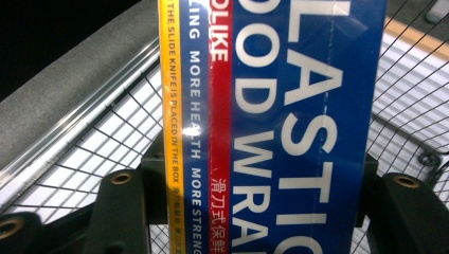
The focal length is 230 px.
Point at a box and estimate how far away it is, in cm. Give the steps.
Location: (274, 122)
Endpoints: (164, 127), (367, 127)
Size in pixels = 367 - 164 = 203 px
True size ~ 4.6 cm
Depth = focal length * true size / size in pixels = 230 * 4.6 / 203 = 5.2 cm
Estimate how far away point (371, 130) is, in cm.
25.4
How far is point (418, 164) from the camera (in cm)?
23.7
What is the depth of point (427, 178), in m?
0.231
